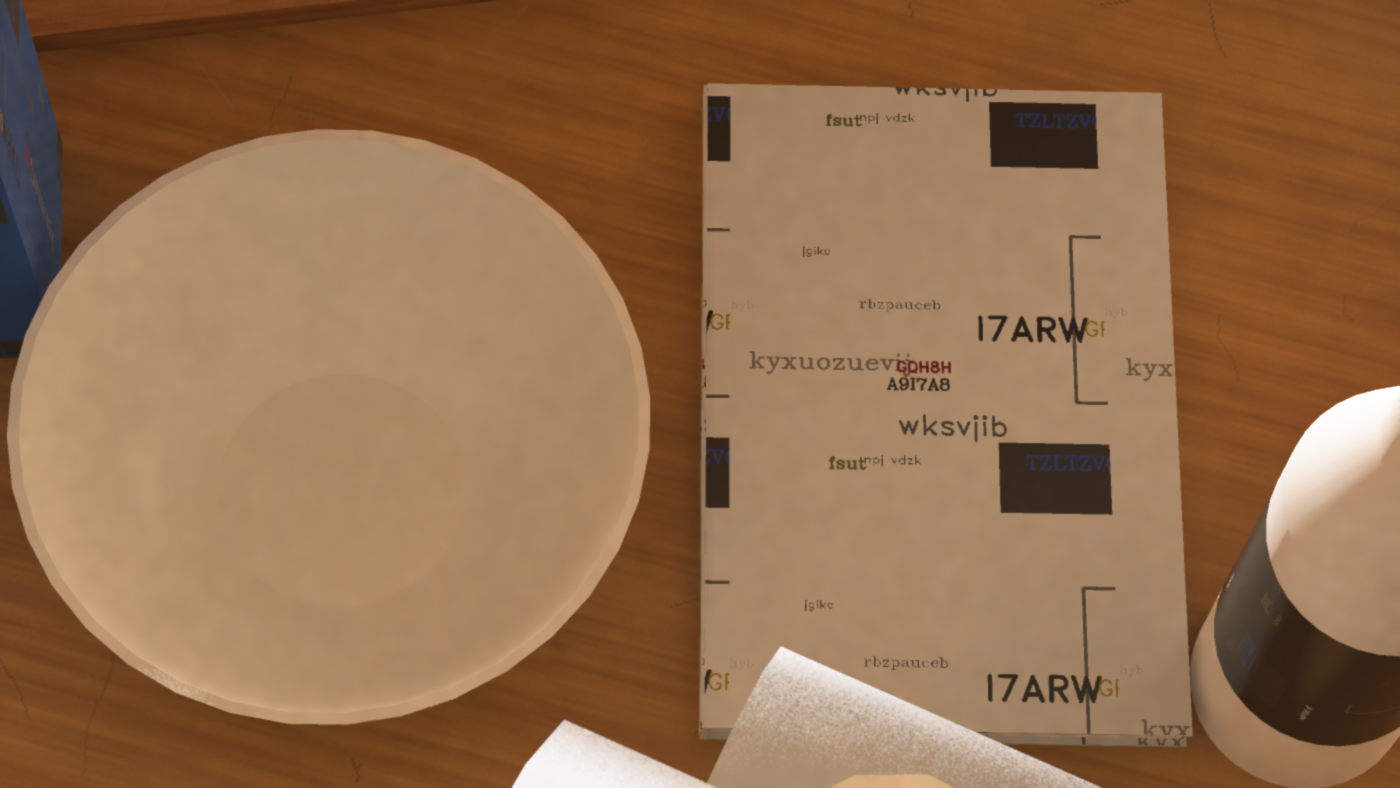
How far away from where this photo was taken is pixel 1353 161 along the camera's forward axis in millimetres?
1040

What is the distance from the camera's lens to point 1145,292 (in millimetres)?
1009

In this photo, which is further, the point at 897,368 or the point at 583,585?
the point at 897,368

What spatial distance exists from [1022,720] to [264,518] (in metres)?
0.213

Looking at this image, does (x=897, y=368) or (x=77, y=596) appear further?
(x=897, y=368)

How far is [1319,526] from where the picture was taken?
837mm

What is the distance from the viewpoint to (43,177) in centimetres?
97.9

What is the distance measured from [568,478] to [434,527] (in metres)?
0.041

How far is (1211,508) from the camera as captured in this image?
99.7 cm

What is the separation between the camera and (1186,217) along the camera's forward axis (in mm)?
1031

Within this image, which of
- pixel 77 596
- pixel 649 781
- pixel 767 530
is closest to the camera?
pixel 649 781

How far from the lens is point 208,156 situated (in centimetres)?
96.4

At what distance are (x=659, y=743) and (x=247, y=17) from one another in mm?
246

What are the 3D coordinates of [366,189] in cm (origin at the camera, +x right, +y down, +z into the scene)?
(-9.1, -5.6, 98.2)

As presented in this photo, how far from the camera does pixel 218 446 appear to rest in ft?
3.245

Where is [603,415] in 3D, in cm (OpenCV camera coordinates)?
(-2.6, 0.6, 96.4)
